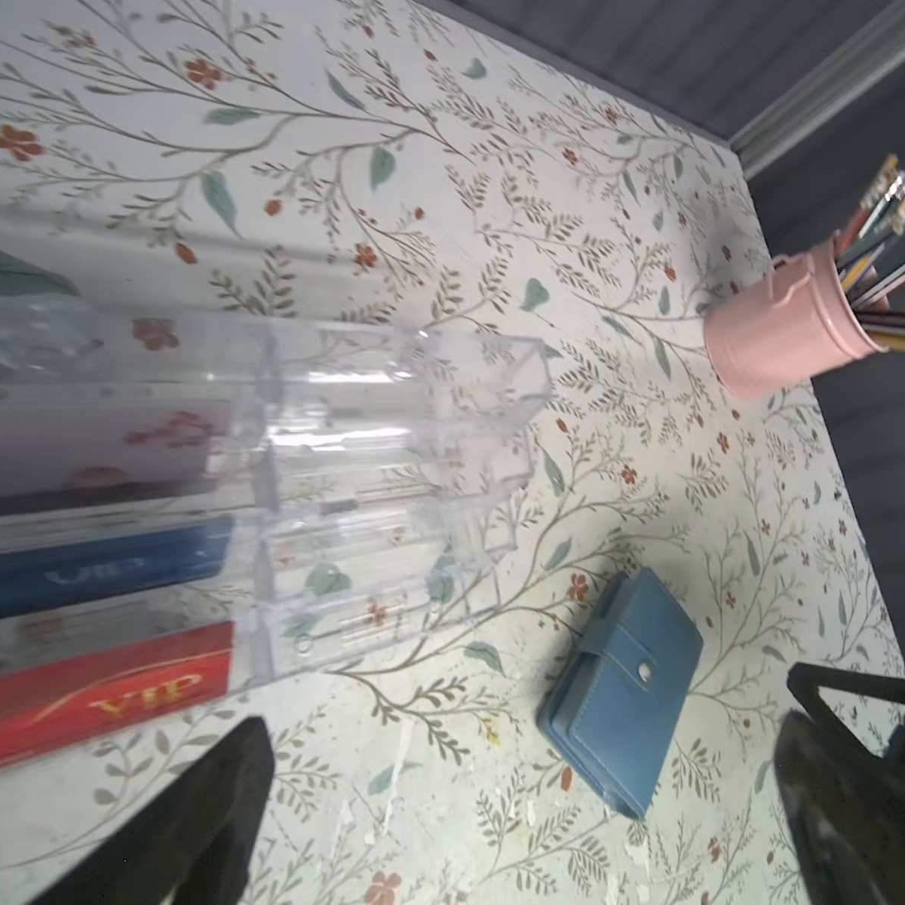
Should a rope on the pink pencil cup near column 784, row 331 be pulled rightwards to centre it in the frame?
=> no
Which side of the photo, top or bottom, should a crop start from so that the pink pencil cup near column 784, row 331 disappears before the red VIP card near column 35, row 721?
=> top
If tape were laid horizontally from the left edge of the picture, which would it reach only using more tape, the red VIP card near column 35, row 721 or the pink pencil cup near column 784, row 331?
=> the pink pencil cup
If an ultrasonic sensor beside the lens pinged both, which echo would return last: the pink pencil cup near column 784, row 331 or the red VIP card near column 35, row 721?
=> the pink pencil cup
